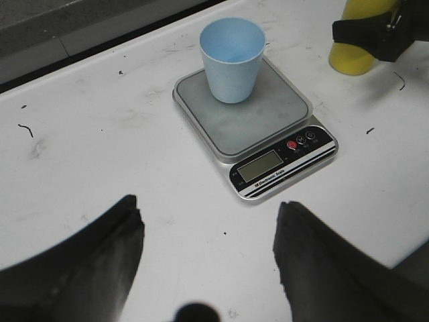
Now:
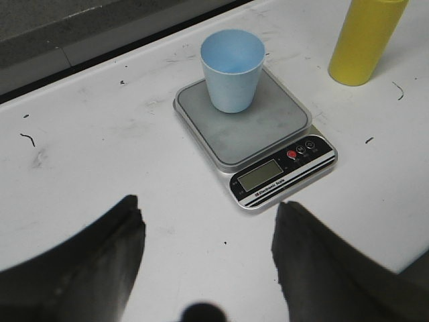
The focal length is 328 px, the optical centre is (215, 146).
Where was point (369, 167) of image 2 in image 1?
[369, 157]
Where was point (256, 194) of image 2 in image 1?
[256, 185]
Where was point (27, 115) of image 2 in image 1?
[24, 106]
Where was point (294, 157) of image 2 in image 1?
[294, 148]
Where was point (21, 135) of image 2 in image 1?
[19, 125]
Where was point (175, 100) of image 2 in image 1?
[175, 90]
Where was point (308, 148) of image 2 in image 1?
[309, 139]
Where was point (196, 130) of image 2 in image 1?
[195, 120]
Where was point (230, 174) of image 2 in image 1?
[230, 165]
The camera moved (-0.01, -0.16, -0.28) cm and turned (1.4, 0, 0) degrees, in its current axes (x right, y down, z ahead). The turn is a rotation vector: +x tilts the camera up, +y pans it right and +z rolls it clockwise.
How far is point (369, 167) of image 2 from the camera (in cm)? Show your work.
Same point in image 1: (369, 157)
Lens distortion: small
Without the rotation = (369, 157) rotated by (-1.4, 0, 0) degrees = (369, 165)
Parallax in y = 165 - 167 = -2 px, too small to triangulate
Depth ≈ 42.2 cm
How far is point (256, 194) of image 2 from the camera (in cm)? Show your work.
Same point in image 1: (256, 185)
Lens distortion: small
Without the rotation = (256, 185) rotated by (-1.4, 0, 0) degrees = (256, 193)
Parallax in y = 193 - 194 = -1 px, too small to triangulate
Depth ≈ 38.4 cm
